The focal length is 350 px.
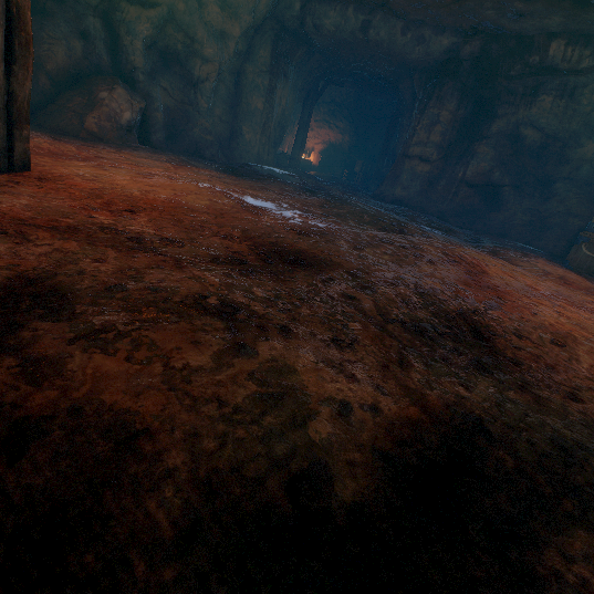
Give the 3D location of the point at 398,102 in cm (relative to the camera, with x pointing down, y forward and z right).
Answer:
(-906, 1644, 472)

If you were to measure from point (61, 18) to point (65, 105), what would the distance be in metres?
2.49

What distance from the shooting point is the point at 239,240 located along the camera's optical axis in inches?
124

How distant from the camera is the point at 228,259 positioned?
108 inches

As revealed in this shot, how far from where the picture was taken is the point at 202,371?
4.34 feet

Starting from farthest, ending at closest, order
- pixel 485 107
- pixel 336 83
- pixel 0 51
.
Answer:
pixel 336 83, pixel 485 107, pixel 0 51

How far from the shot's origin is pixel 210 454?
3.44 ft

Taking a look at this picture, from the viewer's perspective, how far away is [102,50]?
8.51 metres

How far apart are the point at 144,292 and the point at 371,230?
4469 millimetres

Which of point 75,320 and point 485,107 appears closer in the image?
point 75,320

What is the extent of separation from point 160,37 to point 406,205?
28.9ft

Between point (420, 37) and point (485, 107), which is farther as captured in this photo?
point (485, 107)

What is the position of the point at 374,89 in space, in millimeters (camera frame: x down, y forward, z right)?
(-9836, 16654, 3648)

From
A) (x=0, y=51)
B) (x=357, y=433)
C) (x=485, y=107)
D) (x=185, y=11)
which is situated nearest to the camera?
(x=357, y=433)

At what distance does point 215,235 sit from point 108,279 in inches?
54.5

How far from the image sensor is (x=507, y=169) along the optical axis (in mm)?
11307

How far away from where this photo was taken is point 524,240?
10.6m

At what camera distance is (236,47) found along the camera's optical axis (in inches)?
431

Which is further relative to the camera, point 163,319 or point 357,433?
point 163,319

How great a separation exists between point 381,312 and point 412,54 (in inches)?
468

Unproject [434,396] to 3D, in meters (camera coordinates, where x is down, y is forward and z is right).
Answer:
(0.45, 1.64, 0.62)

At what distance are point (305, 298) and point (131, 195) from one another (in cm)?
252

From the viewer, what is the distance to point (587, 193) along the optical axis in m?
10.7
